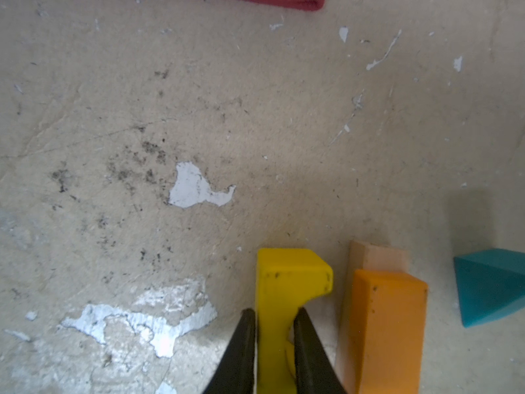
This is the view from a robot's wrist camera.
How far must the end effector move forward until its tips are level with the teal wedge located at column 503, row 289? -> Close to 1.3 cm.
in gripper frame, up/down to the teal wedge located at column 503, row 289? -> It's 0.2 cm up.
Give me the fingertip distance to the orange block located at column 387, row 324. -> 4.9 cm, roughly.
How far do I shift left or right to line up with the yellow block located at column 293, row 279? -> Best guess: 0.9 cm right.
